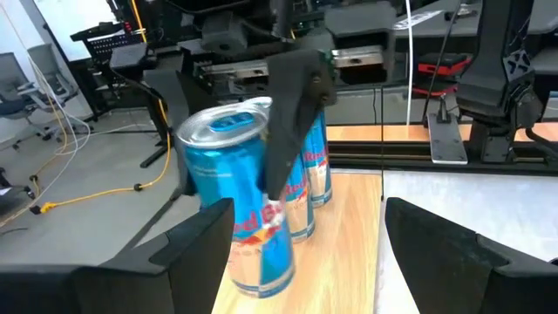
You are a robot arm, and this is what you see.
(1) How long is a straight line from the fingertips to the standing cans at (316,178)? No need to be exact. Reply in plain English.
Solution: The gap is 0.25 m.
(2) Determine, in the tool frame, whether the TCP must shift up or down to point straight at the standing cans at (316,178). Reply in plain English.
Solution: You'd move down.
